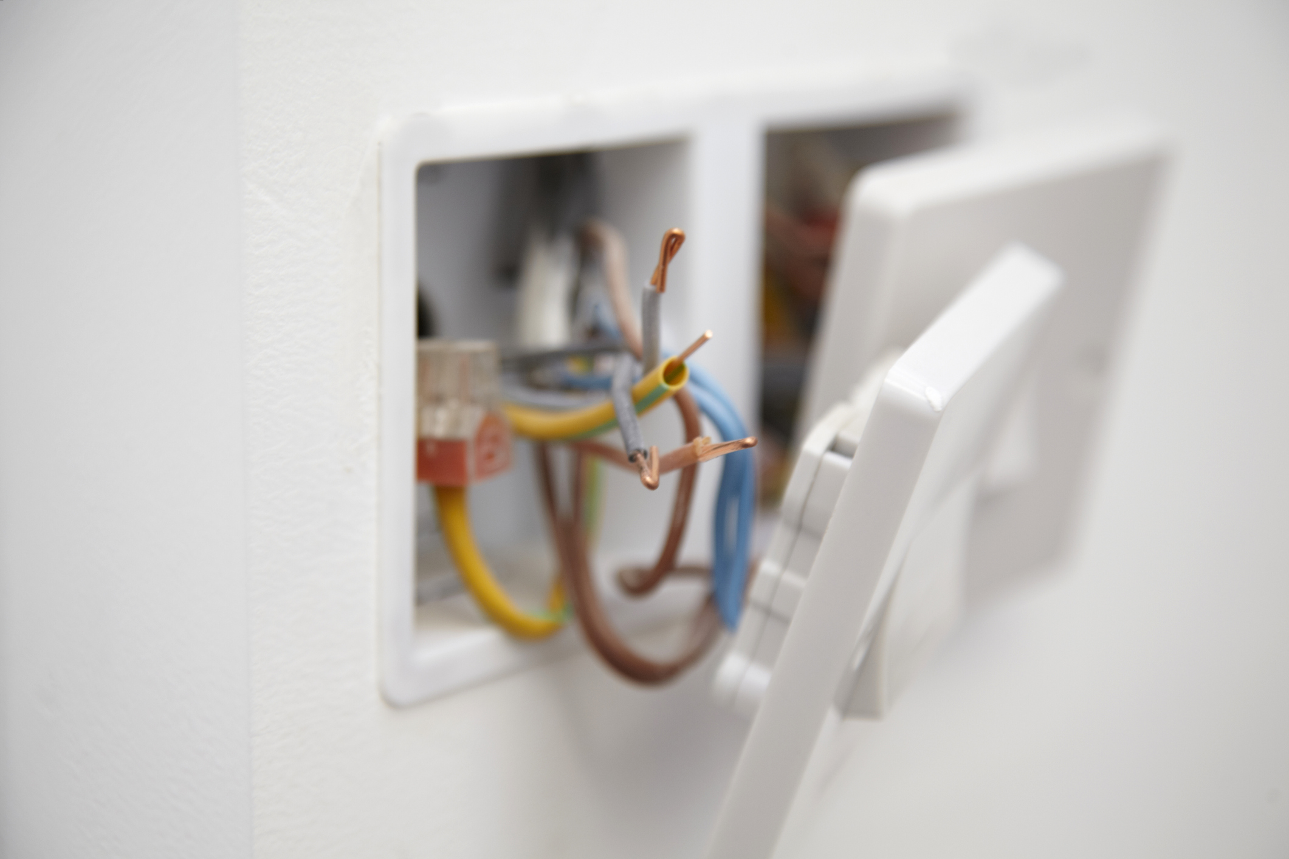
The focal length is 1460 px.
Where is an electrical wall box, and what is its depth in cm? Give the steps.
Position in the image: (477, 301)
Endpoints: (384, 692), (730, 94)
Size in pixels = √((730 - 384)² + (692 - 94)²) = 691 px
Real size ≈ 10.2 cm
Distance from the camera = focal length × real size / size in pixels = 1460 × 10.2 / 691 = 21.6 cm
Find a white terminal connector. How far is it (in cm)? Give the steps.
Position in the image: (459, 412)
Endpoints: (456, 340), (463, 485)
Size in pixels = √((463 - 456)² + (485 - 340)²) = 145 px
Real size ≈ 1.9 cm
Distance from the camera = focal length × real size / size in pixels = 1460 × 1.9 / 145 = 19.1 cm
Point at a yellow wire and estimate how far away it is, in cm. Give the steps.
Position in the image: (600, 412)
Endpoints: (516, 433), (688, 379)
Size in pixels = √((688 - 516)² + (433 - 379)²) = 180 px
Real size ≈ 2.3 cm
Distance from the camera = focal length × real size / size in pixels = 1460 × 2.3 / 180 = 18.7 cm
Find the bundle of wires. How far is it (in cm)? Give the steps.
Position in the image: (594, 414)
Endpoints: (606, 224), (625, 677)
Size in pixels = √((625 - 606)² + (677 - 224)²) = 453 px
Real size ≈ 6.2 cm
Distance from the camera = focal length × real size / size in pixels = 1460 × 6.2 / 453 = 20.0 cm
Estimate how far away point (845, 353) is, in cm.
21.7
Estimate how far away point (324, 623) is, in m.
0.18
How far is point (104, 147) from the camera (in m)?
0.17
